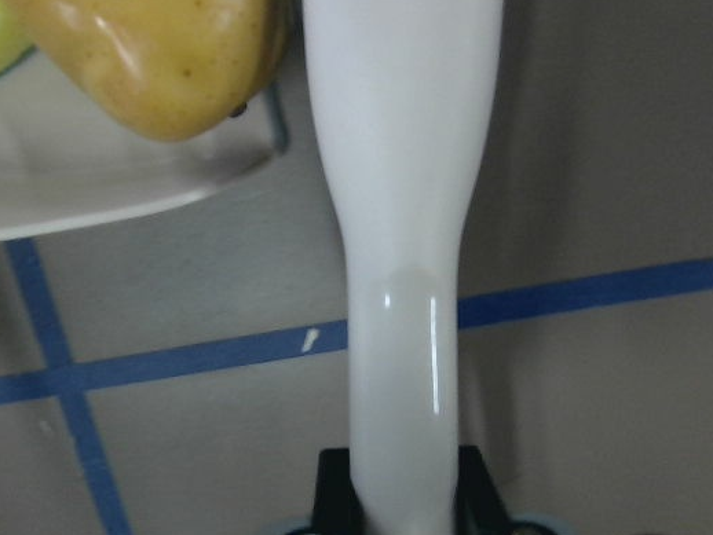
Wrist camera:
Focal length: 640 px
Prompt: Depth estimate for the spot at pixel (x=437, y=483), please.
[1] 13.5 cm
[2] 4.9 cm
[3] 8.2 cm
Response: 1

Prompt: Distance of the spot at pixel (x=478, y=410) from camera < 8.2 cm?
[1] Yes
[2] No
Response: 2

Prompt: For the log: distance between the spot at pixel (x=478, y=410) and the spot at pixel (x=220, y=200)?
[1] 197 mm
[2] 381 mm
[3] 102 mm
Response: 3

